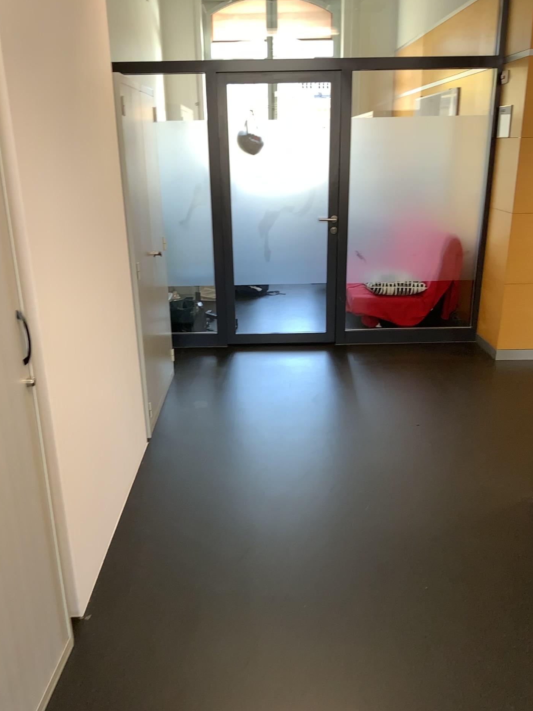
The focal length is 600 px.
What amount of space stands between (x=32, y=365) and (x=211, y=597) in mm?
1100

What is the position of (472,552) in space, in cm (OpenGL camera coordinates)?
(82, -79, -243)

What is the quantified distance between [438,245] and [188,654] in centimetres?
371

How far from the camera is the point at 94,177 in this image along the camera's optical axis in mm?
2456

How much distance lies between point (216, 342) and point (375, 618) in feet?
9.80

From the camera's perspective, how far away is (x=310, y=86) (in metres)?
4.40

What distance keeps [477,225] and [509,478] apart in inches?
93.5

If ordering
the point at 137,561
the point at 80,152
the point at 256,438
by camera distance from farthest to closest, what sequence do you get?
1. the point at 256,438
2. the point at 137,561
3. the point at 80,152

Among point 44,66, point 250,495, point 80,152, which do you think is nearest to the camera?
point 44,66

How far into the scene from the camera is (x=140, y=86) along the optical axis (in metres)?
3.69

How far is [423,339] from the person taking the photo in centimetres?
486

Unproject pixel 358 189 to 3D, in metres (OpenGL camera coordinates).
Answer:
(0.71, 1.27, -4.62)

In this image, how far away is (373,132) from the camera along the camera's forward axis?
4.50 metres

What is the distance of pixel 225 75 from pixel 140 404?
8.44 ft

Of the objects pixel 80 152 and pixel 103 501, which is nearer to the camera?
pixel 80 152

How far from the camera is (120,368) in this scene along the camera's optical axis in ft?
9.30

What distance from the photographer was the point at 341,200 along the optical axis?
462 cm

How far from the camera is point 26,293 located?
161 centimetres

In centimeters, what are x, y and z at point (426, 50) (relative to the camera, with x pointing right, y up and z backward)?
(124, 237, -465)

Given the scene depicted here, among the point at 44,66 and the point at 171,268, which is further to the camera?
the point at 171,268

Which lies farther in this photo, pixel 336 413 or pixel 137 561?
pixel 336 413

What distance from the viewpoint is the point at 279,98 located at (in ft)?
14.6

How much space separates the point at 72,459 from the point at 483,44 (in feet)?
13.3
